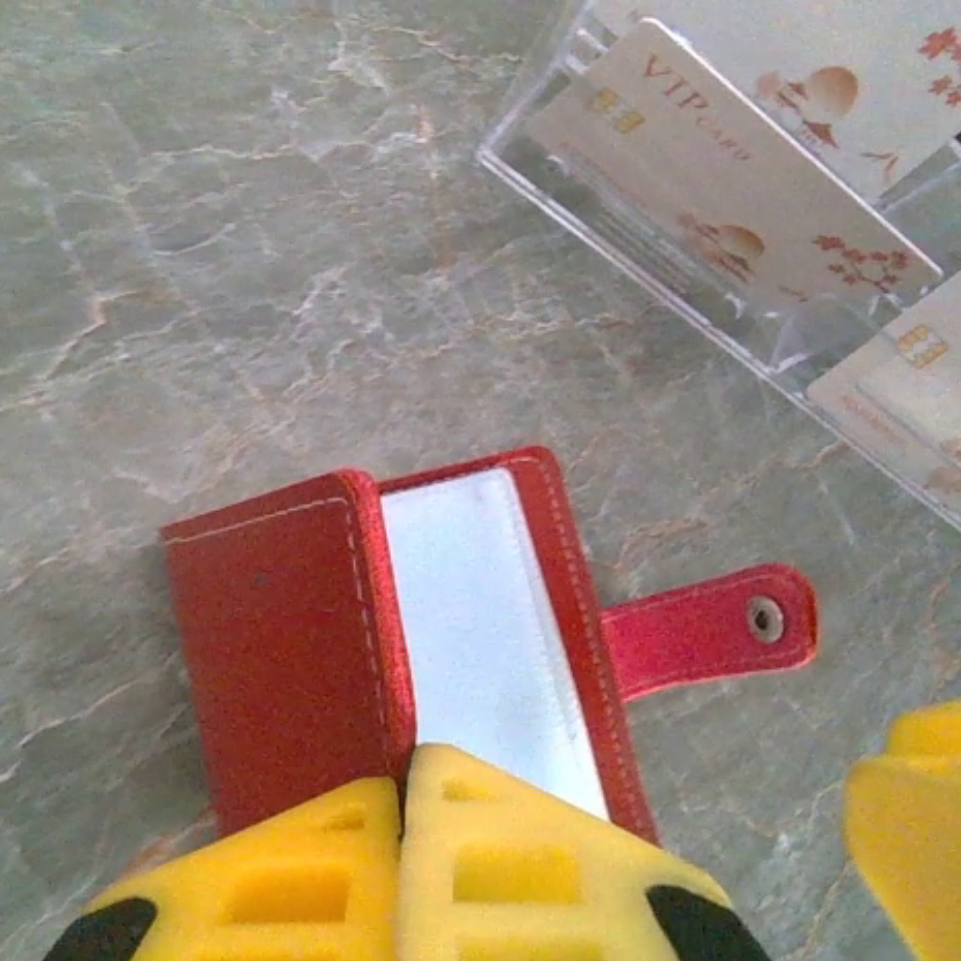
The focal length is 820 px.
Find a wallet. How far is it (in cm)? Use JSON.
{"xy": [364, 618], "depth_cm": 10.0}
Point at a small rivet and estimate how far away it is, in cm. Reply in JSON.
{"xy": [763, 610], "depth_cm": 16.1}
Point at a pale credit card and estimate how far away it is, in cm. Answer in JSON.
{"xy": [654, 125], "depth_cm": 17.4}
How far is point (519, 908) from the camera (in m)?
0.061
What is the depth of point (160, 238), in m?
0.164
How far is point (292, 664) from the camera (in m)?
0.115
